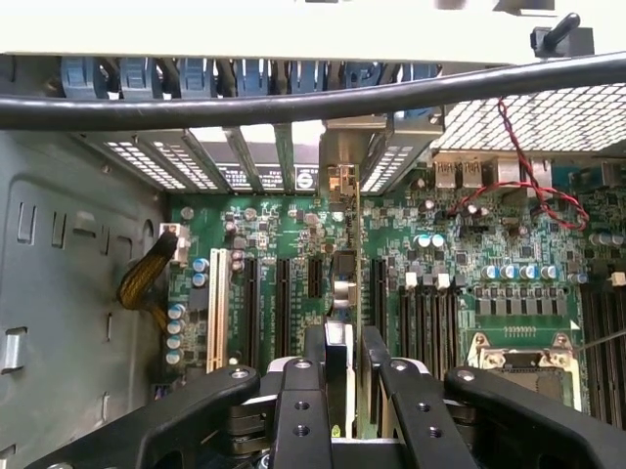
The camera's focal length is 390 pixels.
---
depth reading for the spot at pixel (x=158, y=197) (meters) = 0.250
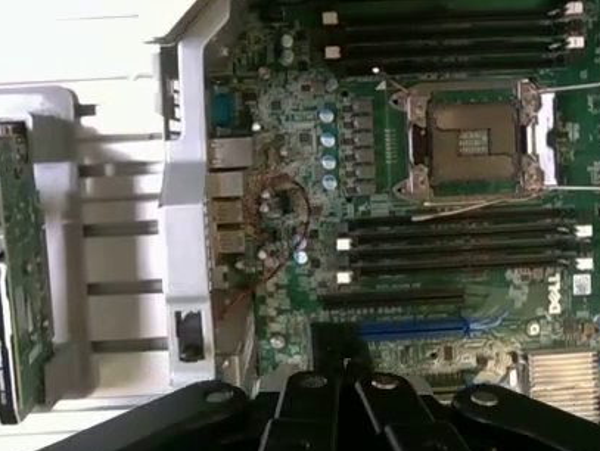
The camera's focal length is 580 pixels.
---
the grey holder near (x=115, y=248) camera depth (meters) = 0.386
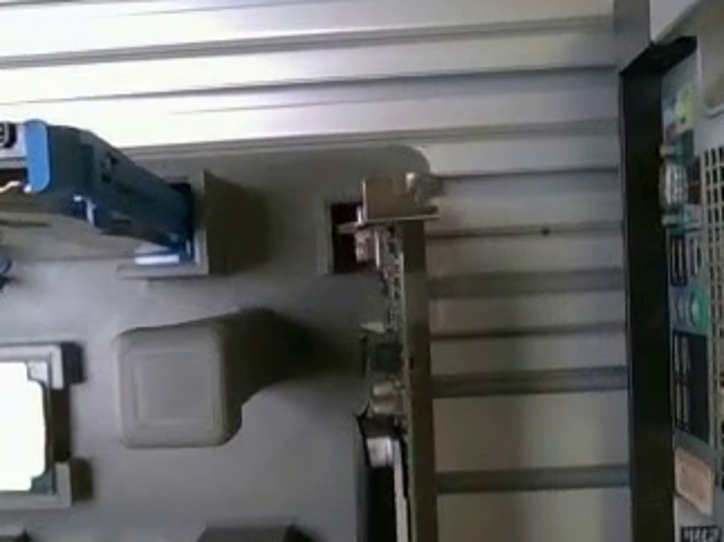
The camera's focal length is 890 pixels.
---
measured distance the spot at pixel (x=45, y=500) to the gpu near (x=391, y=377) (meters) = 0.160
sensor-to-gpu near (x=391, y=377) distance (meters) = 0.277
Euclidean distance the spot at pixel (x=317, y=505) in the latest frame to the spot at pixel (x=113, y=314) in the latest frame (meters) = 0.112
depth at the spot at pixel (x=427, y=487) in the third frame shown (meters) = 0.350
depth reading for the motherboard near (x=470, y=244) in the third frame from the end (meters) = 0.259
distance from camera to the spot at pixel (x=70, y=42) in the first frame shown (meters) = 0.107
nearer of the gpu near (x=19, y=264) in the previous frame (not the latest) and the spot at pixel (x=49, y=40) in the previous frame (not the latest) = gpu near (x=19, y=264) in the previous frame (not the latest)
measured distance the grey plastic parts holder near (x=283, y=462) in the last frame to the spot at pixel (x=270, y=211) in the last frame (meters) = 0.101
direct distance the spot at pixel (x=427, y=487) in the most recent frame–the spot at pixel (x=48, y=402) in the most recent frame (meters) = 0.154
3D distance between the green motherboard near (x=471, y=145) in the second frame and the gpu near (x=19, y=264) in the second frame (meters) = 0.273
